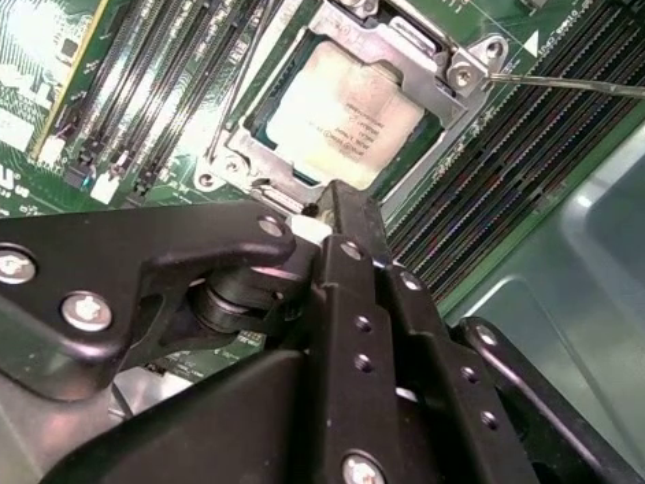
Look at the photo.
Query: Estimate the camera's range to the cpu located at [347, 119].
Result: Approximately 18.5 cm.
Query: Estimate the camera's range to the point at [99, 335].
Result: Approximately 6.9 cm.
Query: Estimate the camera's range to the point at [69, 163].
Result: Approximately 17.8 cm.
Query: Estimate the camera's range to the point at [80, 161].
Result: Approximately 17.9 cm.
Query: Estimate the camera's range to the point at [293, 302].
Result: Approximately 11.7 cm.
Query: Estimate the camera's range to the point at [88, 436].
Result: Approximately 6.7 cm.
